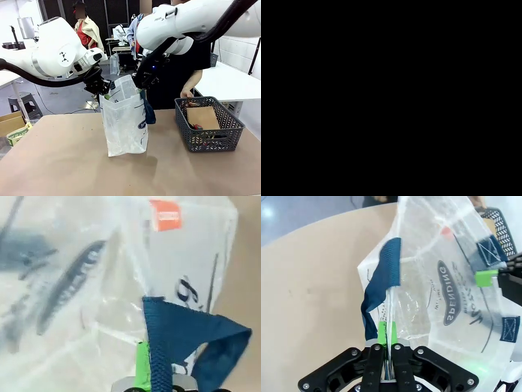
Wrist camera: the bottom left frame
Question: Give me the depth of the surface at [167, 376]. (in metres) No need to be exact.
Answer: 0.10

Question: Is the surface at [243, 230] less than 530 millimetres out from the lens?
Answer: yes

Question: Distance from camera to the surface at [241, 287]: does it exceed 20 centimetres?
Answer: yes

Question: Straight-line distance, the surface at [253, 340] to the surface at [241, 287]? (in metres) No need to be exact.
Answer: 0.08

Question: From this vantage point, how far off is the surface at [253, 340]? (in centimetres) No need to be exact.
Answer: 36

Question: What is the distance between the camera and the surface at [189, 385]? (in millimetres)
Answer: 110

